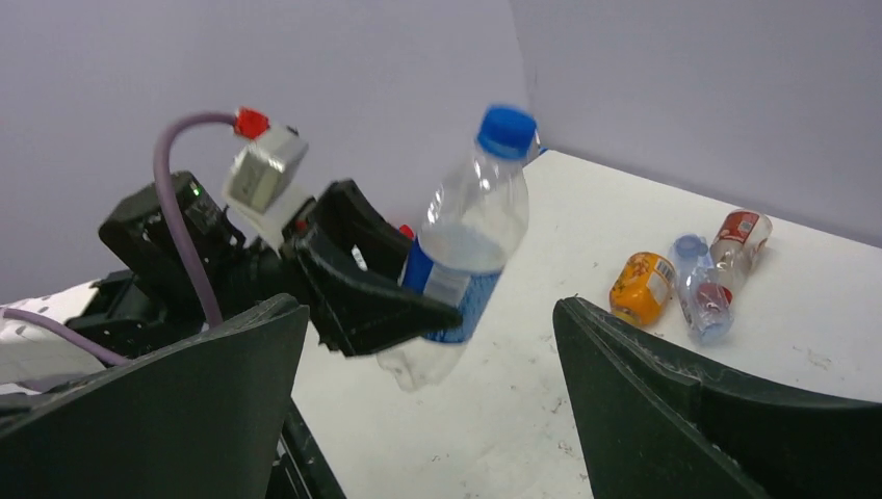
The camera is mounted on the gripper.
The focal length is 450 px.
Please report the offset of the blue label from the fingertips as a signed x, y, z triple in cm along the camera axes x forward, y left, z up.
(14.2, -1.8, -0.7)
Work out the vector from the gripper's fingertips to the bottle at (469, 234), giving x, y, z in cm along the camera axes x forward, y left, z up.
(11.5, -2.2, 2.7)
